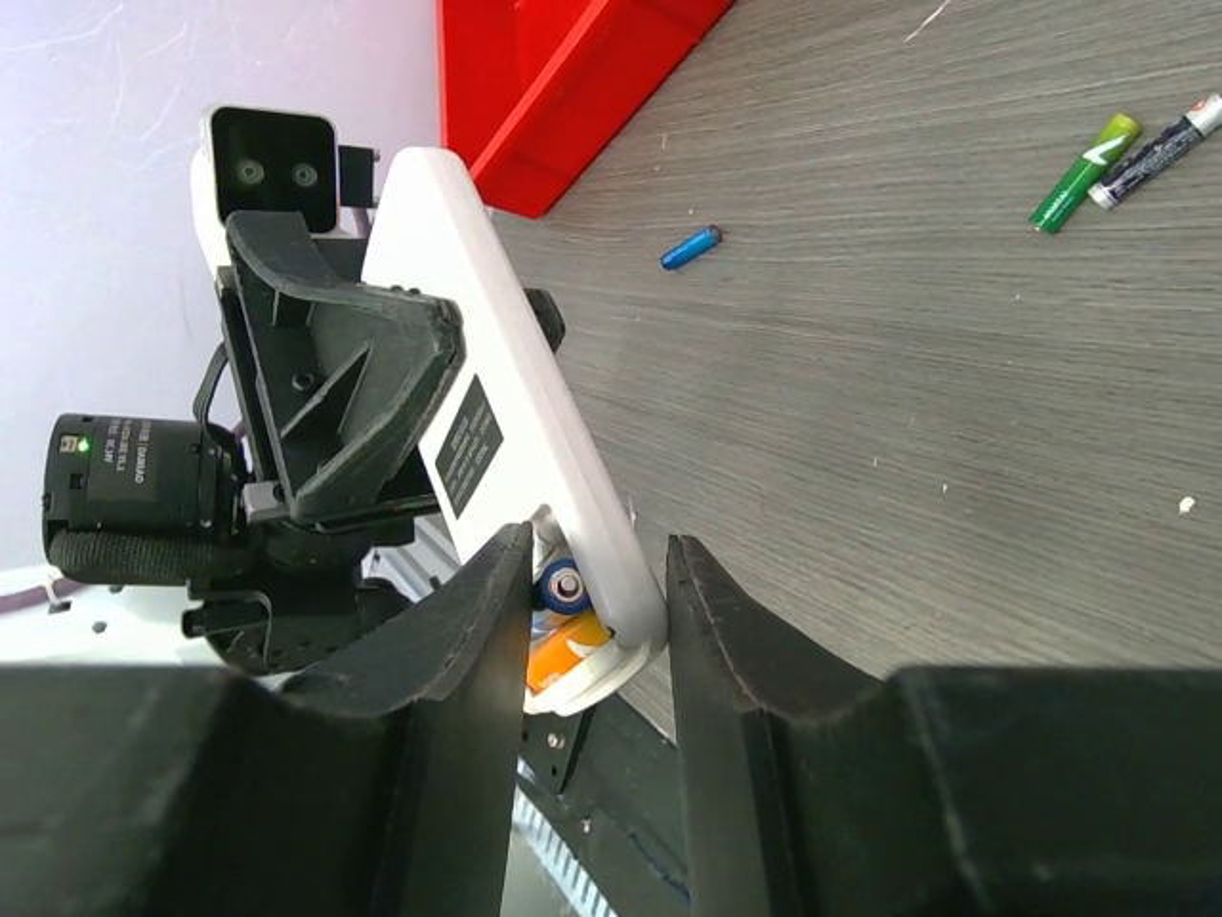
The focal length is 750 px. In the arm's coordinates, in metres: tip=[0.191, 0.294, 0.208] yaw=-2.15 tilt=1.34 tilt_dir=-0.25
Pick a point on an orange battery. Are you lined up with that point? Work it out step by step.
Orange battery: pixel (554, 658)
Where the gripper would land if lowered vertically: (1053, 607)
Gap right in the image ~ -0.009 m
Gap up in the image ~ -0.021 m
Image right, in the arm's axes = (cos(yaw), sin(yaw)) = (cos(-2.15), sin(-2.15)) = (-0.547, -0.837)
Image up, in the arm's axes = (-sin(yaw), cos(yaw)) = (0.837, -0.547)
Move = gap right * image right + gap up * image up = -0.009 * (-0.547, -0.837) + (-0.021) * (0.837, -0.547) = (-0.013, 0.019) m
Goal = tip + move = (0.191, 0.294) + (-0.013, 0.019) = (0.178, 0.313) m
Length of the move = sqrt((-0.013)**2 + 0.019**2) = 0.023 m
Lined up (within 0.02 m)? 0.023 >= 0.02, so no
